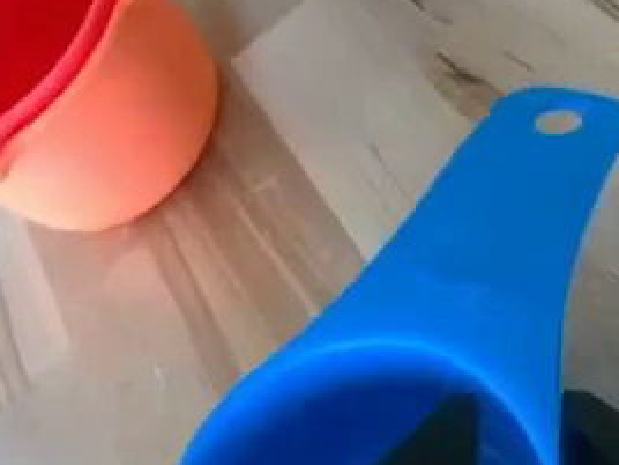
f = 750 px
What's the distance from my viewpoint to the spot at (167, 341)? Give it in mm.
I'd say 223 millimetres.
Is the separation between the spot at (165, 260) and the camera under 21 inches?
yep
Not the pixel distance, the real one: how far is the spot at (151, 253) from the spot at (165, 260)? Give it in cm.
0.7 centimetres or so.
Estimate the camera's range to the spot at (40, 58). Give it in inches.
Looks like 10.4 inches.
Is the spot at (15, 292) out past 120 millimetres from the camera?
yep
